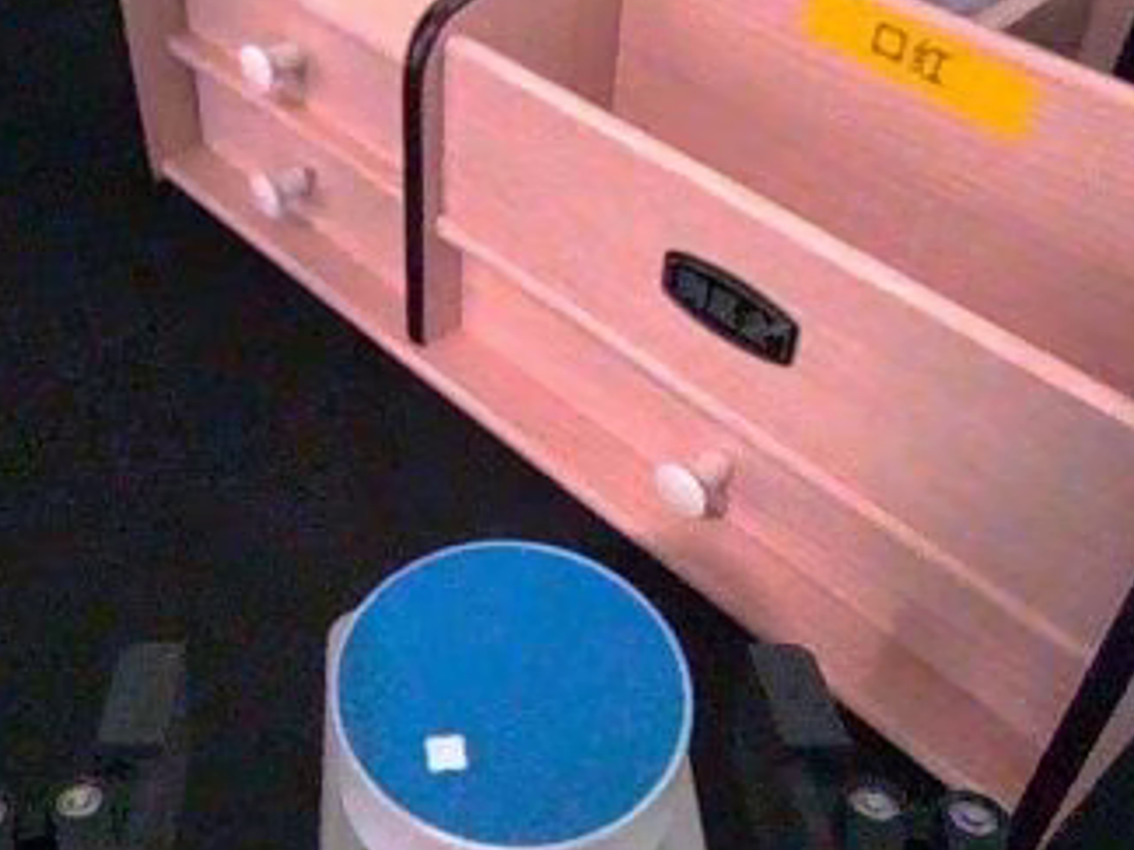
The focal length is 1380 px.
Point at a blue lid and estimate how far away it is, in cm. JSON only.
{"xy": [516, 687], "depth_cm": 20.6}
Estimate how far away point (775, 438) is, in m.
0.257
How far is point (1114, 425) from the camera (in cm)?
19.8
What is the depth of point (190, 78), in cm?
38.2
